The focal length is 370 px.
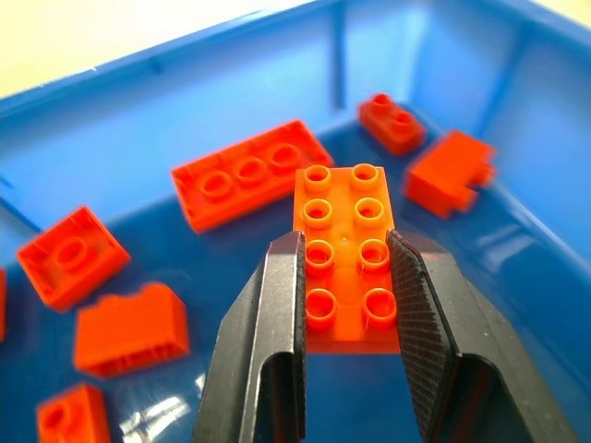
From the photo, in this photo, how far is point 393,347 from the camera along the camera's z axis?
8.9cm

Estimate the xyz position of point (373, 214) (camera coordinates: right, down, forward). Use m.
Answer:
(0.027, -0.002, 0.120)

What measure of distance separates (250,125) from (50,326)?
0.370ft

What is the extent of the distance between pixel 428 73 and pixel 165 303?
0.15 metres

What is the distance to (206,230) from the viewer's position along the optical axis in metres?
0.15

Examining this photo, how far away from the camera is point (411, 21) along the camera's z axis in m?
0.16

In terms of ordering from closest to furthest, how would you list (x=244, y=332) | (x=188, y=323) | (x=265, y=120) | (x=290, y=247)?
(x=244, y=332) → (x=290, y=247) → (x=188, y=323) → (x=265, y=120)

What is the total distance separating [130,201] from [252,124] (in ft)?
0.21

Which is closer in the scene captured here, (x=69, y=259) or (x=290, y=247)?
(x=290, y=247)

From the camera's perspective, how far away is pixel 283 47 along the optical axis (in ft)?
0.48

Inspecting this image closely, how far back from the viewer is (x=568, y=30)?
0.358 ft

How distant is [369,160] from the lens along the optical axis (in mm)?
168

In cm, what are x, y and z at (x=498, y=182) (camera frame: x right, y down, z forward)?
(8.6, -1.6, 15.0)

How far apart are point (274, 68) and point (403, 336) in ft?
0.38

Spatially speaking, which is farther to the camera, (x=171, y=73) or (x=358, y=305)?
(x=171, y=73)

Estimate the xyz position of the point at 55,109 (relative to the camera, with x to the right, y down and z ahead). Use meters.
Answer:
(-0.081, -0.038, 0.124)

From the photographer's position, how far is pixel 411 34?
0.522 feet

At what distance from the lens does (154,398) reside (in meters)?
0.12

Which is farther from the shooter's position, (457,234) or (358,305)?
(457,234)

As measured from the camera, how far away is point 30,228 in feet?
0.48

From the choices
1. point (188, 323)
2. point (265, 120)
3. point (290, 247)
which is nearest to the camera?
point (290, 247)

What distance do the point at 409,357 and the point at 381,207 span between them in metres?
0.05

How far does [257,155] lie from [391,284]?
0.296 feet
